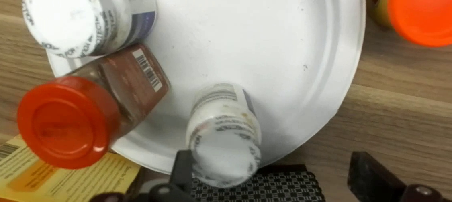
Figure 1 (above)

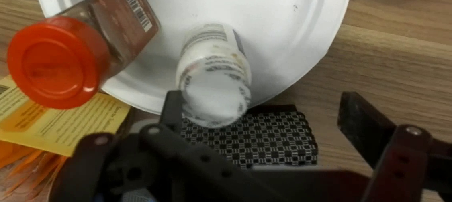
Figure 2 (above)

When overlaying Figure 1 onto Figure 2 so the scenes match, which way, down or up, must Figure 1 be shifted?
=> up
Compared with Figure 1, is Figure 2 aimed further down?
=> yes
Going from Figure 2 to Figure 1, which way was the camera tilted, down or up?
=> up
